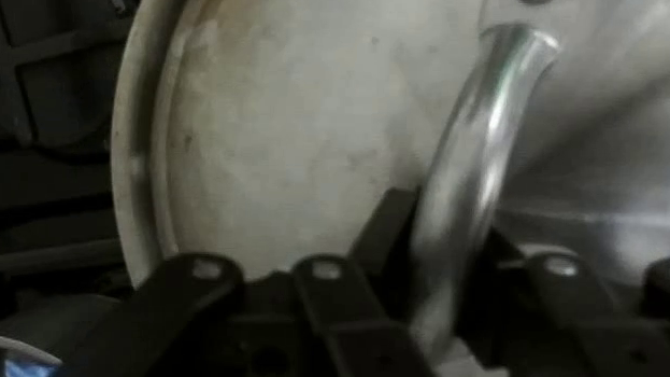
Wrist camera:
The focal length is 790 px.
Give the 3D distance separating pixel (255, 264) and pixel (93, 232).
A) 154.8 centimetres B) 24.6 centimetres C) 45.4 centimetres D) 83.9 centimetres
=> B
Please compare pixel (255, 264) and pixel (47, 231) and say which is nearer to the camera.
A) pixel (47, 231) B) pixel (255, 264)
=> B
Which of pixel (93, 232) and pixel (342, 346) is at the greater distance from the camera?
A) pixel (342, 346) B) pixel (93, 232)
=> B
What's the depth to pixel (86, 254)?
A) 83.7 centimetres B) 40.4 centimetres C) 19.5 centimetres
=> B
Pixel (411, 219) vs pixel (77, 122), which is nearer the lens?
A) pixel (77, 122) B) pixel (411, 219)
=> B
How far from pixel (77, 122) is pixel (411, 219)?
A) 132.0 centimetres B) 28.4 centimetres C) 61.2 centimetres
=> B
